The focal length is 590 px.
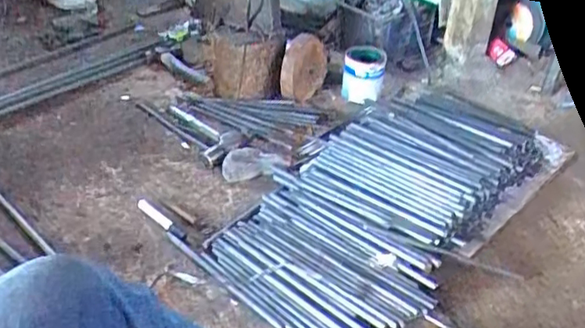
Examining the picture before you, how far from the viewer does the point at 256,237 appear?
109.3 cm

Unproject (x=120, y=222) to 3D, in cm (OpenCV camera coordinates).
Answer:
(-34.2, 11.8, 117.4)

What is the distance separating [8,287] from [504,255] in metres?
0.908

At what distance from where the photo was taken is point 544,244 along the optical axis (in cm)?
115.2

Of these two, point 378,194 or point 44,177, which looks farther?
point 44,177

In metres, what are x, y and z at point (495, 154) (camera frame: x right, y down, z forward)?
(0.427, -0.021, 1.238)

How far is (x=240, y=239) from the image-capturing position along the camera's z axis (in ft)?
3.558

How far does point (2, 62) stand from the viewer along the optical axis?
6.143 ft

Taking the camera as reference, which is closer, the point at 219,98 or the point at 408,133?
the point at 408,133

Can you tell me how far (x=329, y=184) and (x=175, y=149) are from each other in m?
0.396

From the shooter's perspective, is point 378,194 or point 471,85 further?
point 471,85

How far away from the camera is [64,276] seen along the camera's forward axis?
47.1 cm

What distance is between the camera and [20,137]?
54.65 inches

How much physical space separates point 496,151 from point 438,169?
148 millimetres

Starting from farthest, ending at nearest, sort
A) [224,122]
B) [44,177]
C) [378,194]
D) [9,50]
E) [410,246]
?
[9,50] → [224,122] → [44,177] → [378,194] → [410,246]

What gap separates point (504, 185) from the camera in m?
1.223

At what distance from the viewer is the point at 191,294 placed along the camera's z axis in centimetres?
99.3

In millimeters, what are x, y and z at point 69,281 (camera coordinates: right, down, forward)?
(-178, 94, 470)

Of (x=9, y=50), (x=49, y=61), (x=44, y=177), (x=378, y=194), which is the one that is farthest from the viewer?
(x=9, y=50)

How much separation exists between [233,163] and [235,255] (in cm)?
25.9

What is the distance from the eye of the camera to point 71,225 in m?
1.176

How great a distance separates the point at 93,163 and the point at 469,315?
0.794 m

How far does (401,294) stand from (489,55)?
1051 mm
